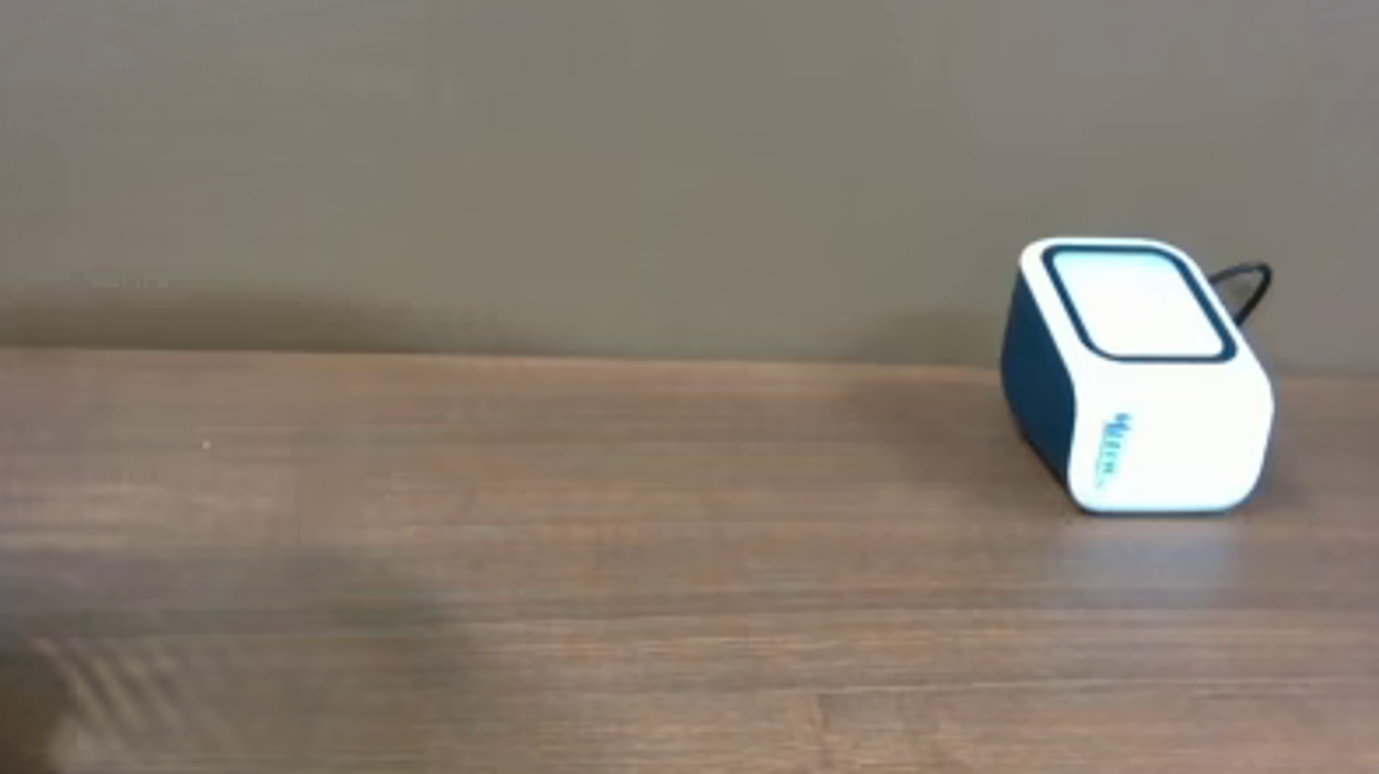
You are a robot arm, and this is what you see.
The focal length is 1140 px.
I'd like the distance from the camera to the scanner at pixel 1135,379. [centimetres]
About 47.8 centimetres from the camera.
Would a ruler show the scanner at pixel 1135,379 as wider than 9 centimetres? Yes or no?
Yes.
